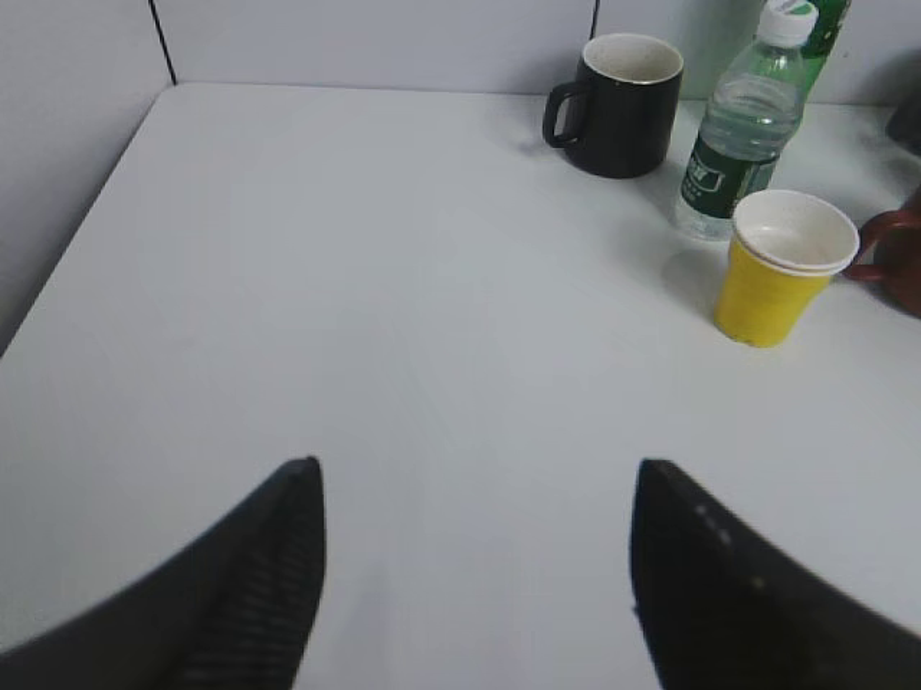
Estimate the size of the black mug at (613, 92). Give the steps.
Physical size ≈ 11.5 cm
Opposite edges: (597, 175), (625, 35)
Size in pixels = √((625 − 597)² + (175 − 35)²) = 143 px
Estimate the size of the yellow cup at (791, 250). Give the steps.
Physical size ≈ 9.7 cm
Opposite edges: (773, 345), (803, 194)
Size in pixels = √((803 − 773)² + (345 − 194)²) = 154 px
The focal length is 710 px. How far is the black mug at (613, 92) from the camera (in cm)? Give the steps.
Distance = focal length × physical size ÷ size in pixels = 710 × 11.5 ÷ 143 = 57.1 cm
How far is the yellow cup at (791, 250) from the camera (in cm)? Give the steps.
Distance = focal length × physical size ÷ size in pixels = 710 × 9.7 ÷ 154 = 44.7 cm
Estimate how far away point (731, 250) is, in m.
0.442
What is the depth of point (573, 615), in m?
0.343
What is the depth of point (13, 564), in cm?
35.1
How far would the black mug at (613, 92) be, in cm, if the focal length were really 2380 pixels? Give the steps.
Distance = focal length × physical size ÷ size in pixels = 2380 × 11.5 ÷ 143 = 191.4 cm
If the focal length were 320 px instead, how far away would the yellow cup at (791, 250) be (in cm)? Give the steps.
Distance = focal length × physical size ÷ size in pixels = 320 × 9.7 ÷ 154 = 20.2 cm
